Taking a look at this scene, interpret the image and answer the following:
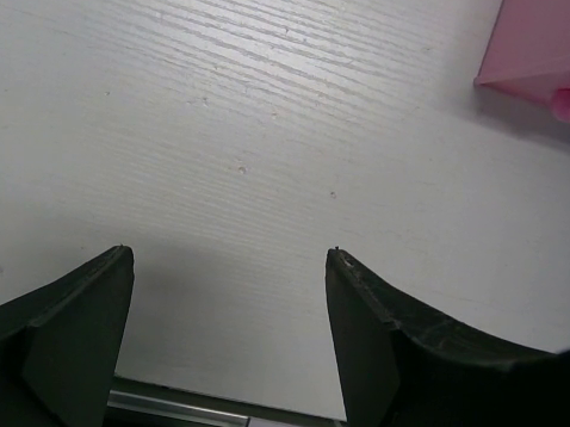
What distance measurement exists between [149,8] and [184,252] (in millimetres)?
130

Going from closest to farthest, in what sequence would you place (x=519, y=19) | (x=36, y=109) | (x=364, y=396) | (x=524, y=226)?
(x=364, y=396) → (x=36, y=109) → (x=519, y=19) → (x=524, y=226)

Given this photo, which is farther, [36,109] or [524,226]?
[524,226]

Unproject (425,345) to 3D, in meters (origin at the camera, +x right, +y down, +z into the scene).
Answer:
(0.022, 0.020, 0.075)

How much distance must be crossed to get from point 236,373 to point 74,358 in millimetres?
192

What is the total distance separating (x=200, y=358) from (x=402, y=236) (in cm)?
13.9

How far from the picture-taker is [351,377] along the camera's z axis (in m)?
0.114

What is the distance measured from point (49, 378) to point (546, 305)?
0.313 m

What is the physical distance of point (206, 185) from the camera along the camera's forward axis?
255mm

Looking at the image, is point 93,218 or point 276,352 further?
point 276,352

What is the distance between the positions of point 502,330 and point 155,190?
234mm

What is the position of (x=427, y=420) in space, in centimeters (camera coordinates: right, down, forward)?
(2.0, 2.9, 6.8)

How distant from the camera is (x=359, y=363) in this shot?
0.347 feet

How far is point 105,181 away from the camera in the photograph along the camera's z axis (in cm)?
24.3

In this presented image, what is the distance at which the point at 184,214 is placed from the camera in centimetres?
25.5

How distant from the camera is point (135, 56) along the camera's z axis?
0.236 metres

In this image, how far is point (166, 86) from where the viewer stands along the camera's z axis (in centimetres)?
24.2

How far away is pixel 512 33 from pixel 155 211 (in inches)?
8.42

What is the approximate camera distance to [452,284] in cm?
29.7

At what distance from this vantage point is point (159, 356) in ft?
0.871

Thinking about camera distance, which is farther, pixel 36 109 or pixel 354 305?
pixel 36 109

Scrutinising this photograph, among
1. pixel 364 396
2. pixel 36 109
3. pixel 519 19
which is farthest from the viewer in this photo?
pixel 519 19

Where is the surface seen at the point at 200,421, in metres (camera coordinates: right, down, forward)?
(-0.050, 0.124, 0.275)
